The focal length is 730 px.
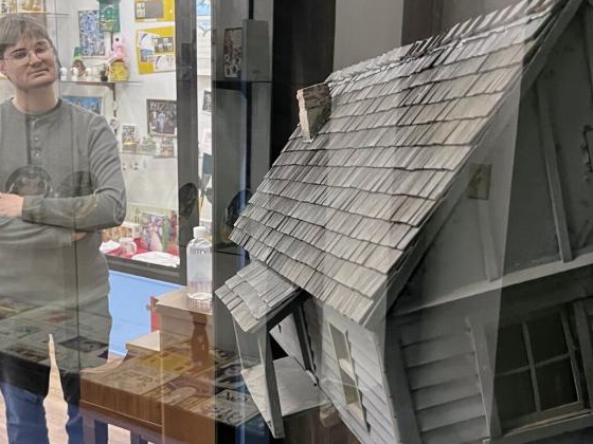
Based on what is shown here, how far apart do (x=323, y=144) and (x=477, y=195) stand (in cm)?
18

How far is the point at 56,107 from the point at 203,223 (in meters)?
0.31

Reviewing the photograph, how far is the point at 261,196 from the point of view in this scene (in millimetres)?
745

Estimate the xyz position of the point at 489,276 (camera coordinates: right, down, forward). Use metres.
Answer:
(0.13, 0.04, 0.49)

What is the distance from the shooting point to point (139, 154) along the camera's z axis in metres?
0.97

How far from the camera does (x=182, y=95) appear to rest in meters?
0.89

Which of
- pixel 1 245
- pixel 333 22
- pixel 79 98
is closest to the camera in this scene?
pixel 333 22

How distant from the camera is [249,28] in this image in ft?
2.54

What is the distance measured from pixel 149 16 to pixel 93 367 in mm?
576

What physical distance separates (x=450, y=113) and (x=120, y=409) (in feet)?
2.75

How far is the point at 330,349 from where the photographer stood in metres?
0.61

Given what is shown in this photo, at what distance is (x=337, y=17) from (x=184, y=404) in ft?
2.08

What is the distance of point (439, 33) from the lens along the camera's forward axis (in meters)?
0.51

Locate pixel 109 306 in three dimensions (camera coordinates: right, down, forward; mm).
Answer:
(-282, 127, 1089)

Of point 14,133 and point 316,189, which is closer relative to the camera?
point 316,189

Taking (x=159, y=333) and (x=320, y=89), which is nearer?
(x=320, y=89)

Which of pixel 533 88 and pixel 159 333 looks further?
pixel 159 333

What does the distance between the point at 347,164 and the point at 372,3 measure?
0.41 feet

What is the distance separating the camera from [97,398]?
117 cm

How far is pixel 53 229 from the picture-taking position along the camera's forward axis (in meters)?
1.11

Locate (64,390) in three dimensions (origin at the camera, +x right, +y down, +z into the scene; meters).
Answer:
(-0.39, 0.29, 1.22)

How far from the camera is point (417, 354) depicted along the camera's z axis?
20.2 inches

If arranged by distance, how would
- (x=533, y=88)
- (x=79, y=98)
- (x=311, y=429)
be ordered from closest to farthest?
(x=533, y=88)
(x=311, y=429)
(x=79, y=98)
